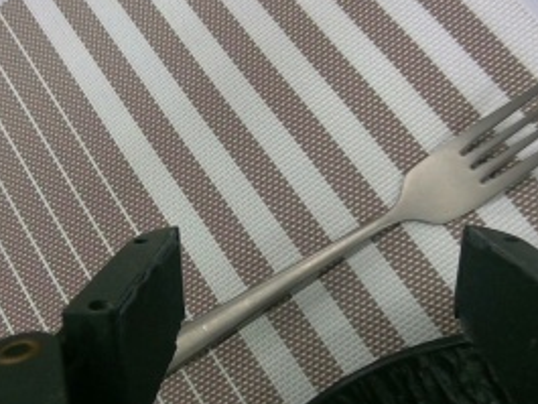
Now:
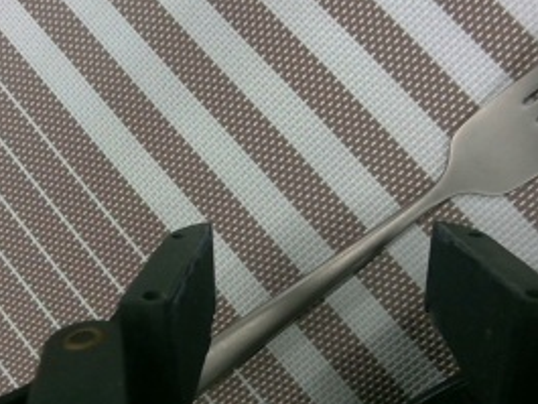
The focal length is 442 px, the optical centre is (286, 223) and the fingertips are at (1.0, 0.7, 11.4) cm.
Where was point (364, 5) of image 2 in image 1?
[346, 70]
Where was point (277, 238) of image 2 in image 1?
[258, 243]
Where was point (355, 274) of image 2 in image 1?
[318, 278]
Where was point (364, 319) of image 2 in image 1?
[323, 317]
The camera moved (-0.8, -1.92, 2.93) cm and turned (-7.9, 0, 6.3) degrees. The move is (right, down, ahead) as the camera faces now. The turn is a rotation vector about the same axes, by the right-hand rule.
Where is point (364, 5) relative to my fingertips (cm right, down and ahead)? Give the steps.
Same point in image 1: (346, 70)
Lens distortion: small
With the camera's turn undone = (346, 70) rotated by (7.9, 0, -6.3) degrees = (328, -8)
Parallax in x = 328 - 364 = -36 px
Pixels from centre = 328 - 286 = 42 px
Depth = (focal length · move right - pixels from centre · move ahead) / parallax = (442 · (-0.8) - 42 · 2.93) / (-36) = (-353.6 - 123.06) / (-36) = -476.66 / (-36) = 13.2 cm
Right of the camera = (x - centre x) · depth / focal length = (364 - 286) · 13.2 / 442 = 2.3 cm
Down from the camera = (y - centre y) · depth / focal length = (5 - 223) · 13.2 / 442 = -6.5 cm
From the fingertips = (right, down, depth) - fingertips = (2.3, -6.5, 13.2) - (1.0, 0.7, 11.4) = (1.3, -7.2, 1.8) cm
Between the fingers? no
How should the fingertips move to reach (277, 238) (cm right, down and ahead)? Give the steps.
Same point in image 1: (258, 243)
Lens distortion: small
With the camera's turn undone = (258, 243) rotated by (7.9, 0, -6.3) degrees = (257, 185)
Parallax in y = 185 - 238 = -53 px
Pixels from centre = 185 - 223 = -38 px
Depth = (focal length · move down - pixels from centre · move ahead) / parallax = (442 · (-1.92) - (-38) · 2.93) / (-53) = (-848.64 - (-111.34)) / (-53) = -737.3 / (-53) = 13.9 cm
Right of the camera = (x - centre x) · depth / focal length = (277 - 286) · 13.9 / 442 = -0.3 cm
Down from the camera = (y - centre y) · depth / focal length = (238 - 223) · 13.9 / 442 = 0.5 cm
From the fingertips = (right, down, depth) - fingertips = (-0.3, 0.5, 13.9) - (1.0, 0.7, 11.4) = (-1.3, -0.2, 2.5) cm
Between the fingers? no
